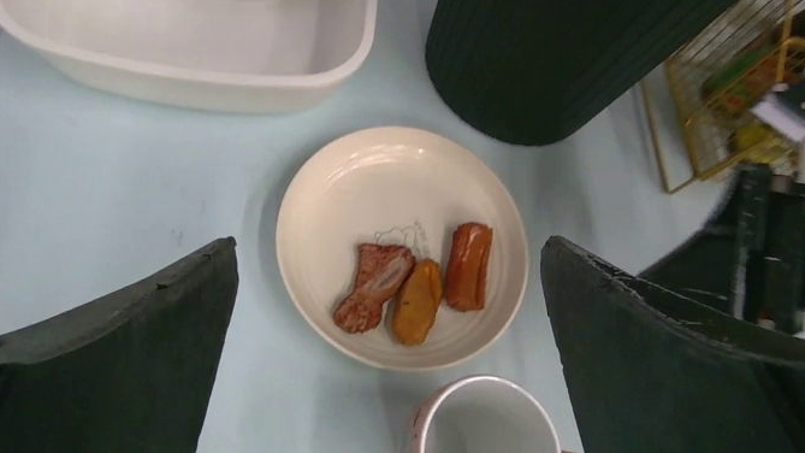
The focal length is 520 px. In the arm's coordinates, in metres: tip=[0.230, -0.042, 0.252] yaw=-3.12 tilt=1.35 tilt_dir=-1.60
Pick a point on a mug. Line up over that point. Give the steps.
Mug: at (487, 433)
Where the gripper would land: (315, 372)
Gap right in the picture ≈ 0.109 m
Gap up in the picture ≈ -0.041 m
Picture right, in the arm's axes = (cos(yaw), sin(yaw)) = (cos(-3.12), sin(-3.12)) = (-1.000, -0.022)
Picture up, in the arm's axes = (-sin(yaw), cos(yaw)) = (0.022, -1.000)
Move = gap right × picture right + gap up × picture up = 0.109 × (-1.000, -0.022) + (-0.041) × (0.022, -1.000) = (-0.110, 0.039) m
New position = tip + move = (0.230, -0.042) + (-0.110, 0.039) = (0.120, -0.003) m
Length of the move = √((-0.110)² + 0.039²) = 0.117 m
Already lined up (within 0.02 m)? 0.117 ≥ 0.02, so no
